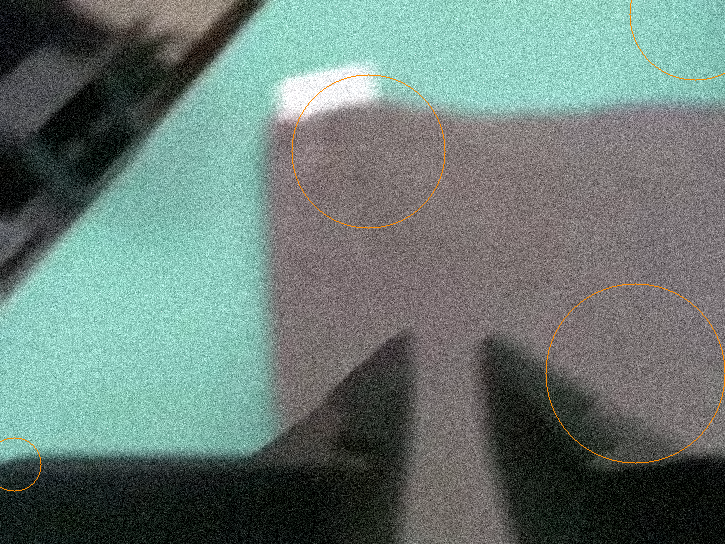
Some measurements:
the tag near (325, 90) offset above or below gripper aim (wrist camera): Up 5.5 cm
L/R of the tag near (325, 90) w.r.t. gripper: Left
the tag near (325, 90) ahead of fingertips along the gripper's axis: 17.6 cm
